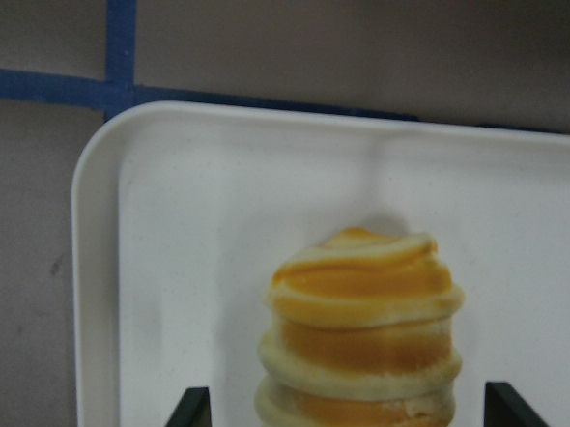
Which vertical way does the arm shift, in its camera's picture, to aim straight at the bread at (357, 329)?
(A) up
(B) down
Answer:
A
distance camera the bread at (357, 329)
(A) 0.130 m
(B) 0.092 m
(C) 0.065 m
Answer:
A
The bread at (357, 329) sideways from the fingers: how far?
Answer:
0.002 m right
